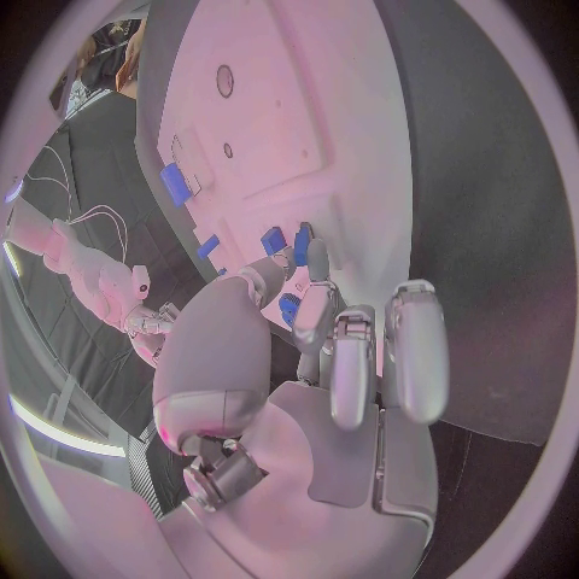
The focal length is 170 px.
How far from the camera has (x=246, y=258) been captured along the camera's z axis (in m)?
0.25

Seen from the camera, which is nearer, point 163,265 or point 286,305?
point 286,305

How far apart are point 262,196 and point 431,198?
13.4 cm

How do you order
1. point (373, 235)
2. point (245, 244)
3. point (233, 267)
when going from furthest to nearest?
1. point (233, 267)
2. point (245, 244)
3. point (373, 235)

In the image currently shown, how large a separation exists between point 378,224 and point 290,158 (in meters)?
0.07

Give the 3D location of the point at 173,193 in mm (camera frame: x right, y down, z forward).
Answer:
(-199, -130, 215)

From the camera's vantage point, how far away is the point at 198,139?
0.14 metres

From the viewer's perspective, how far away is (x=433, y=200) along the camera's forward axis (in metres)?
0.07

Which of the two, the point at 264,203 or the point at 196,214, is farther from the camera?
the point at 196,214

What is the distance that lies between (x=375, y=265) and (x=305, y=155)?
80 mm

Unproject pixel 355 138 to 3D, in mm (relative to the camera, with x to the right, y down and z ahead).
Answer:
(35, -67, 72)

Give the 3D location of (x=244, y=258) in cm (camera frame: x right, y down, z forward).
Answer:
(-7.6, -4.1, 25.4)

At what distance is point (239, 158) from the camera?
0.12 m

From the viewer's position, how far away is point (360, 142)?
72 mm

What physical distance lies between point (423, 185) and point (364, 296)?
0.292ft

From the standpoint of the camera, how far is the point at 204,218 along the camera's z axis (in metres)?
0.27

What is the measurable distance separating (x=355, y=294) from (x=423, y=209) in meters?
0.09

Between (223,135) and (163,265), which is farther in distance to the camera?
(163,265)

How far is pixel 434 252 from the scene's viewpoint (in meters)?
0.08

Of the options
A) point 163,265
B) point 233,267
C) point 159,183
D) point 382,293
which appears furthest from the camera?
point 163,265

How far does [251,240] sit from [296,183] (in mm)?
106

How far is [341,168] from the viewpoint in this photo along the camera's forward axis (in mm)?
87

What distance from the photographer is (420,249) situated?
0.288 feet
